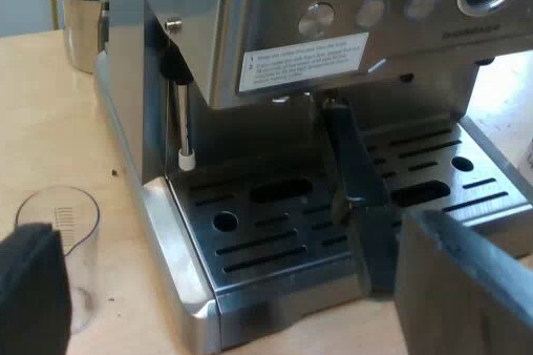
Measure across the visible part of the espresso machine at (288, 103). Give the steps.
Physical size ≈ 33.1 cm
Edge pixels: (105, 103), (467, 103)
Apparent size = 467 - 105 = 362 px
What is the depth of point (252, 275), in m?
0.446
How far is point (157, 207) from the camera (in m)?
0.488
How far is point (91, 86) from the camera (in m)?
0.657
